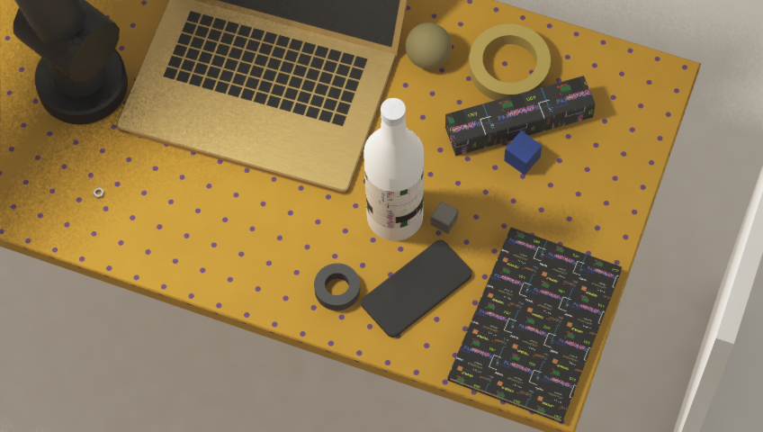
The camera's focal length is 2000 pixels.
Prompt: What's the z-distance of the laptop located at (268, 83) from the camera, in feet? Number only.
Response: 9

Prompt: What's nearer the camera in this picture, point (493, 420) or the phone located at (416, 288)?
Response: phone located at (416, 288)

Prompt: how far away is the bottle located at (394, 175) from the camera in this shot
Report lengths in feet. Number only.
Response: 8

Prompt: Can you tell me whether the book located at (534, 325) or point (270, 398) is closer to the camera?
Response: book located at (534, 325)

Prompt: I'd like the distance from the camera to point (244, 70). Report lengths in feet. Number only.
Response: 9

